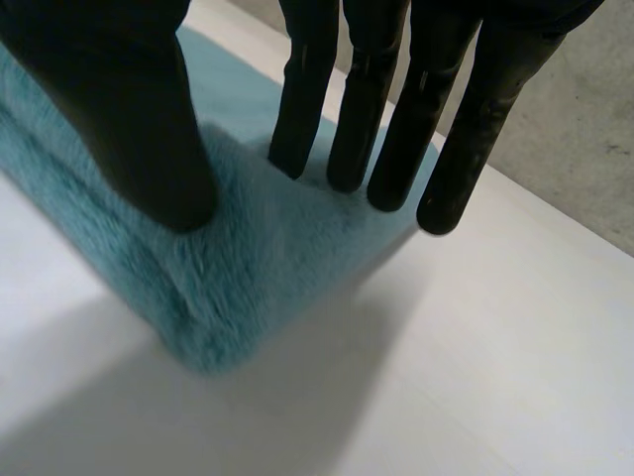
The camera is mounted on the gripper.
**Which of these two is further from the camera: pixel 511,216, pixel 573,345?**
pixel 511,216

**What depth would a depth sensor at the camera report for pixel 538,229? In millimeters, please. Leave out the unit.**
493

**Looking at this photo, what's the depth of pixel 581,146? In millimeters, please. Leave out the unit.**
554

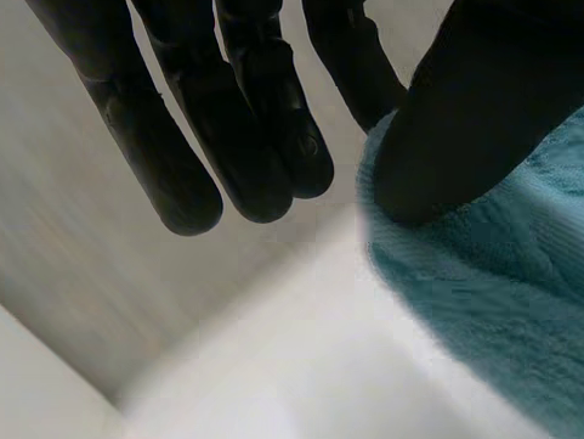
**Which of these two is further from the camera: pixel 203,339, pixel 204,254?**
pixel 204,254

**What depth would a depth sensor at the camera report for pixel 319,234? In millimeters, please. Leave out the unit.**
595

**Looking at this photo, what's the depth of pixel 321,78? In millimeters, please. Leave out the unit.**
628

